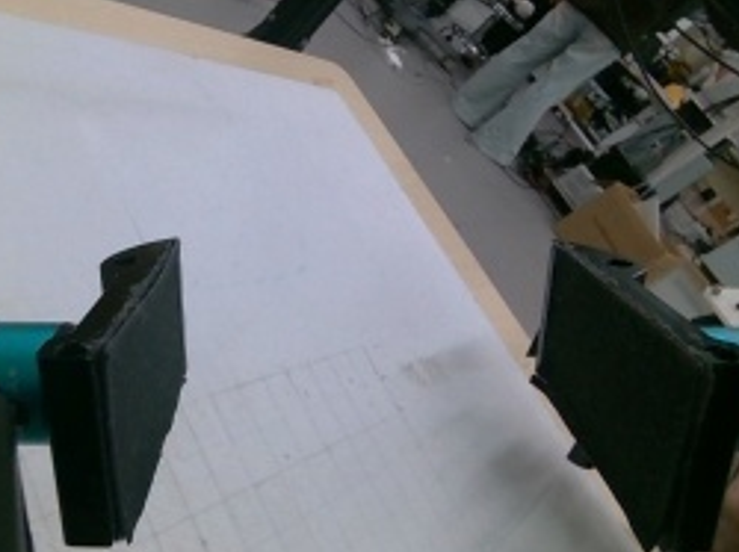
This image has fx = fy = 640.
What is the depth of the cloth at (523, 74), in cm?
306.8
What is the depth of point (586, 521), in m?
0.487
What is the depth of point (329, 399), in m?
0.375
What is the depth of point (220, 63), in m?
0.533
